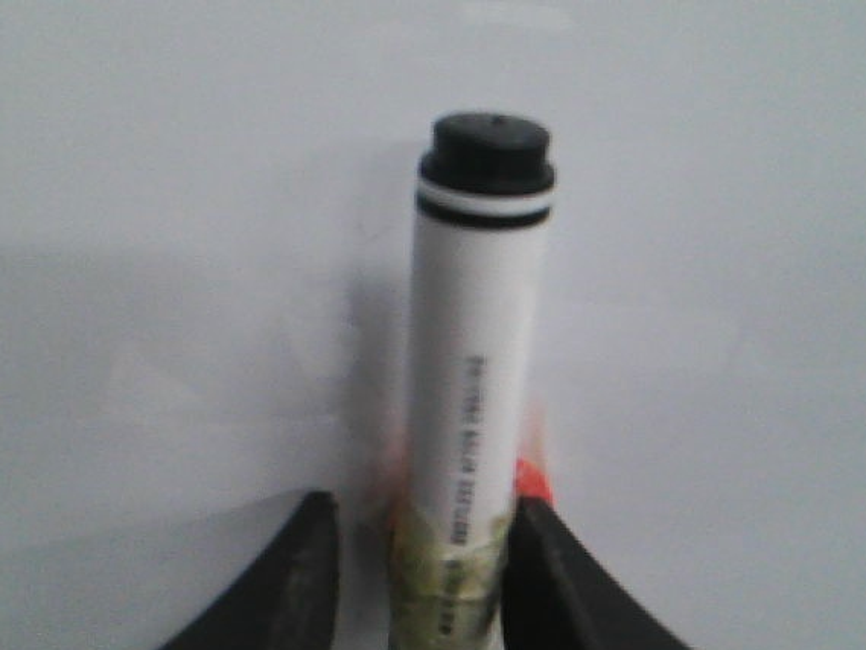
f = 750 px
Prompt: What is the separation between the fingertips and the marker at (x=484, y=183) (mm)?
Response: 63 mm

